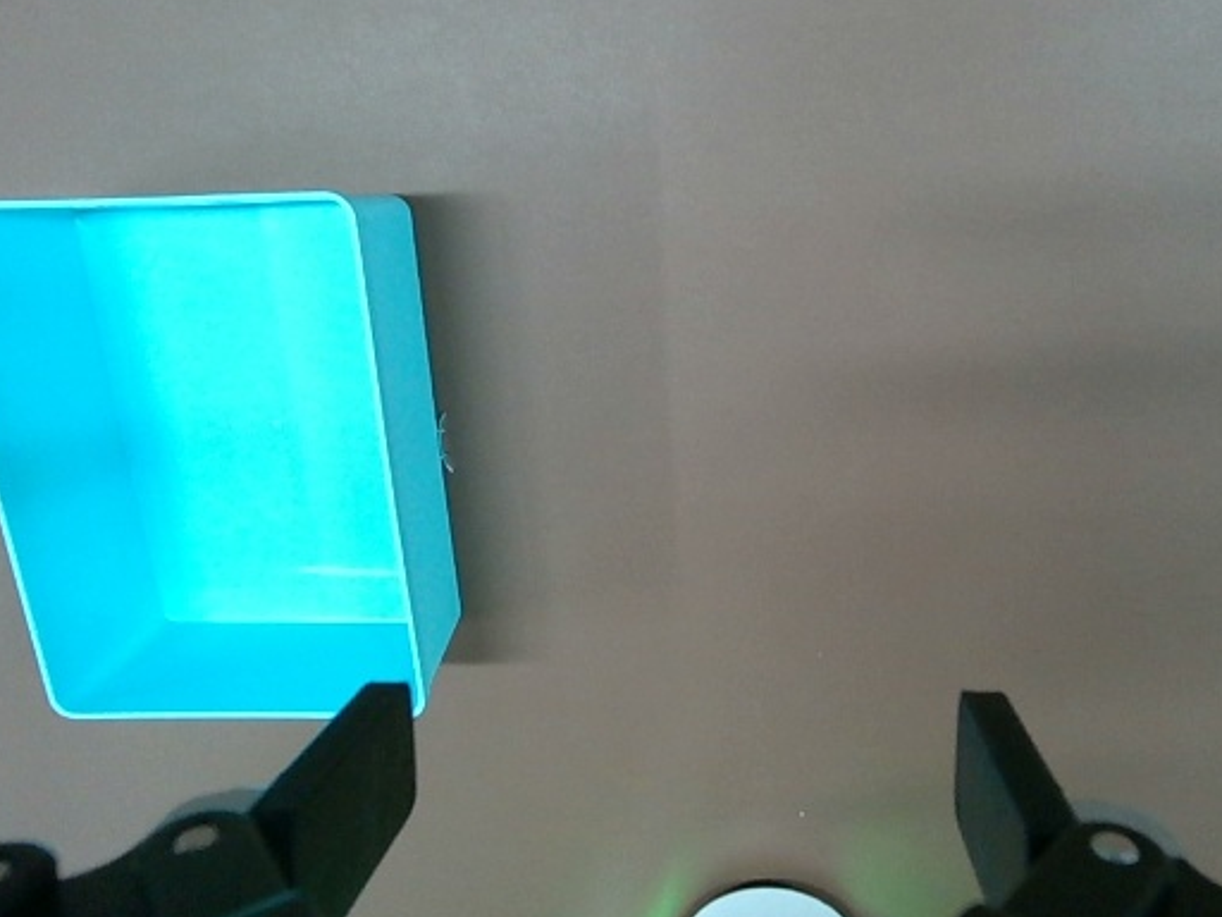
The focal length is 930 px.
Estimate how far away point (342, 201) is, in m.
0.487
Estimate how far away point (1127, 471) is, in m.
0.616
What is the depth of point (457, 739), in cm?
69.3
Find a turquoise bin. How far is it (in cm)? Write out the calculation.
Position in the image: (204, 404)
Edges: (206, 197), (223, 717)
Size in pixels = √((223 − 206)² + (717 − 197)²) = 520 px
True size ≈ 33.1 cm
Depth = focal length × true size / size in pixels = 930 × 33.1 / 520 = 59.2 cm
